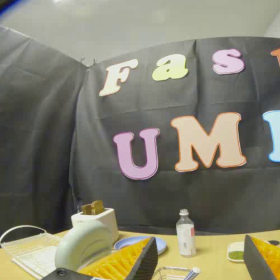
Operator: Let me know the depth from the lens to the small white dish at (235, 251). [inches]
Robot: Roughly 15.9 in from the viewpoint.
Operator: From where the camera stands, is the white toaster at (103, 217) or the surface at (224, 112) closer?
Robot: Should be the white toaster at (103, 217).
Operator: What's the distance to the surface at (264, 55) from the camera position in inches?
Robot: It's about 32.4 in away.
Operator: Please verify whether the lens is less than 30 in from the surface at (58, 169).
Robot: No
